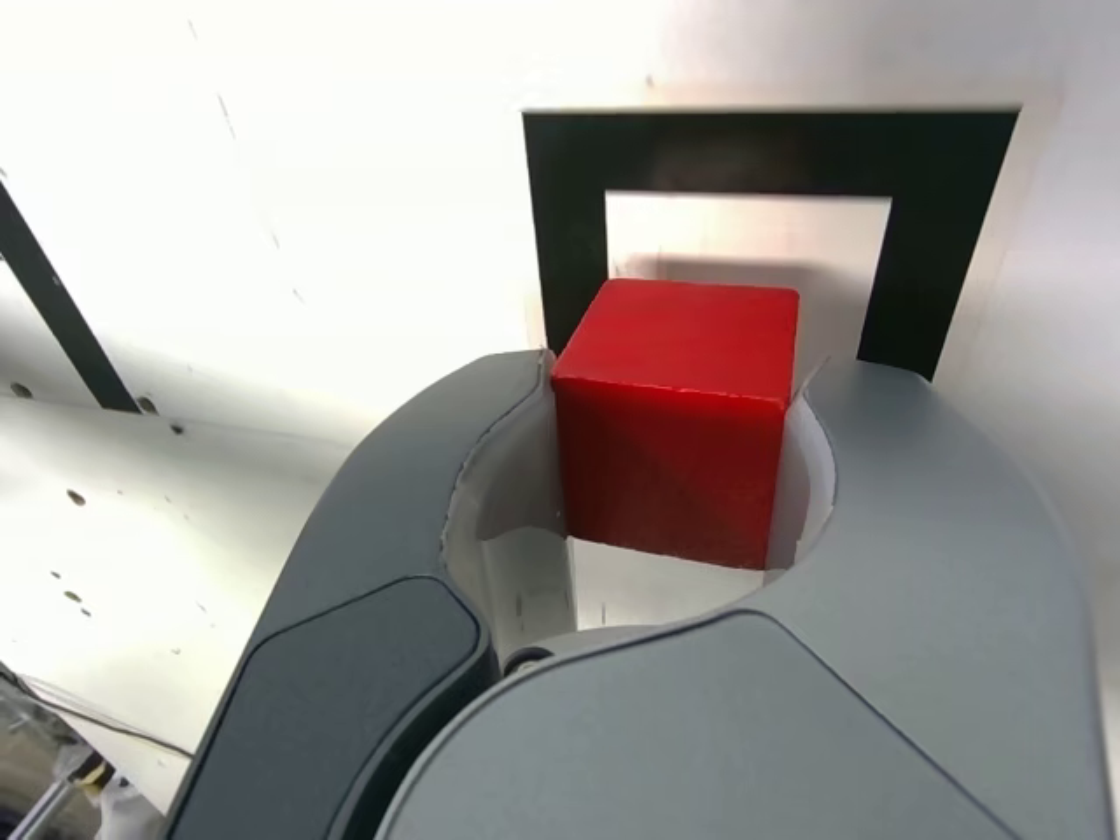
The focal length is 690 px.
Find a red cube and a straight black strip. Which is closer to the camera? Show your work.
Red cube: at (674, 371), depth ~ 11.2 cm
Straight black strip: at (32, 270), depth ~ 22.9 cm
Comparison: 11.2 < 22.9
Closer to the camera: red cube
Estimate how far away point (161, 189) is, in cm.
19.2
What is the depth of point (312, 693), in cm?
6.5
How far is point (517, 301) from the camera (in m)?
0.18
